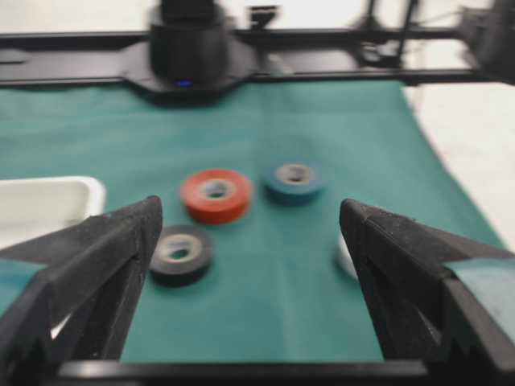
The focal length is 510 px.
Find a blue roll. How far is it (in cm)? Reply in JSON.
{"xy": [292, 182], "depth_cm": 58.4}
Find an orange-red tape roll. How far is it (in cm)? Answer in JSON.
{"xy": [215, 195], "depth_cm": 56.9}
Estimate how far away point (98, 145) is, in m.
0.653
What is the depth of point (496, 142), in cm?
223.5
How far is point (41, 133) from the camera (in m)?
0.669
